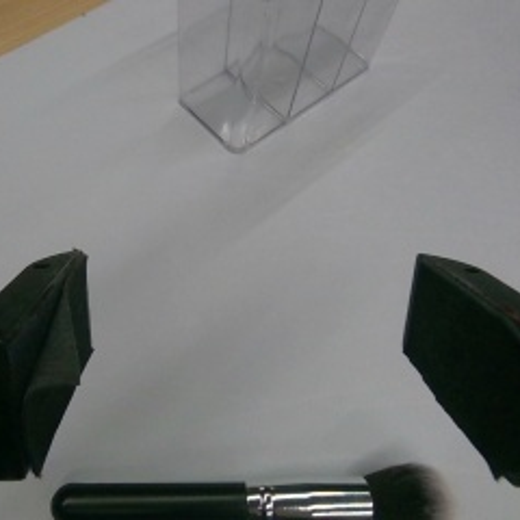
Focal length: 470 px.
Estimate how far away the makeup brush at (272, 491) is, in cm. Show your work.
Actual span ≈ 16.2 cm
Edge pixels: (59, 491), (443, 491)
Span in pixels = 443 − 59 = 384 px
Depth = focal length × actual span / span in pixels = 470 × 16.2 / 384 = 19.8 cm
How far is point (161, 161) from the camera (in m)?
0.282
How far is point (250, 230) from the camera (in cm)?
26.4
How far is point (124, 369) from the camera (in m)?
0.227
